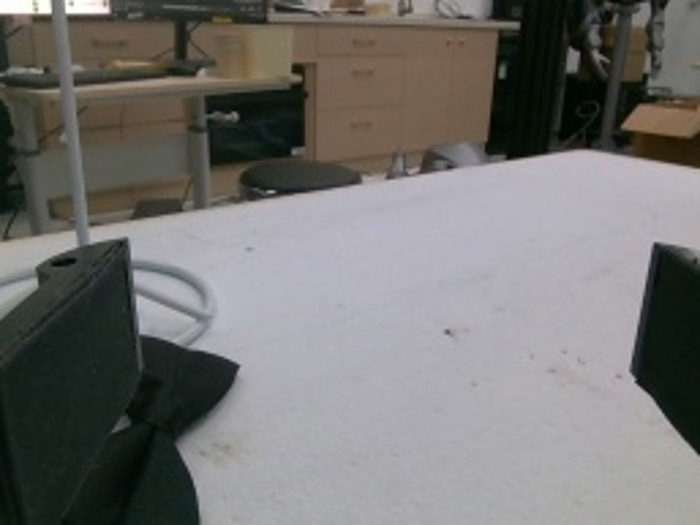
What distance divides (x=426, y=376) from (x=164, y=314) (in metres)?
0.133

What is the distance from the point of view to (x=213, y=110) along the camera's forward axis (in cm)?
274.0

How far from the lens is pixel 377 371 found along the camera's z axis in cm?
25.2

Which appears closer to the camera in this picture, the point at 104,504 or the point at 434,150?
the point at 104,504

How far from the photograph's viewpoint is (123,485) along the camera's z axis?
0.538 ft

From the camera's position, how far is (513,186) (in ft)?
1.807

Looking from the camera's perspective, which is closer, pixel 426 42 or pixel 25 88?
pixel 25 88

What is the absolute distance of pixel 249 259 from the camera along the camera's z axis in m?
0.367

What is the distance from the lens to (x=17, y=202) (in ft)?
8.243

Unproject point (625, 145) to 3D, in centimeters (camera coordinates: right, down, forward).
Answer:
(168.4, -72.0, 365.5)

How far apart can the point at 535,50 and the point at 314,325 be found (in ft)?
4.489

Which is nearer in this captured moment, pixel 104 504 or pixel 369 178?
pixel 104 504

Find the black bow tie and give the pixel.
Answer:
[142, 458]

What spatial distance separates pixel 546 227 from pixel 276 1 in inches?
107.39

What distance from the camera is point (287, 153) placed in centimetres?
303.4

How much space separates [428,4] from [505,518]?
376.0cm

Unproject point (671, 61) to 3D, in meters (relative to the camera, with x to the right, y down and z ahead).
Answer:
(2.443, -1.536, 4.514)

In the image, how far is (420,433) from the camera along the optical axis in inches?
8.42
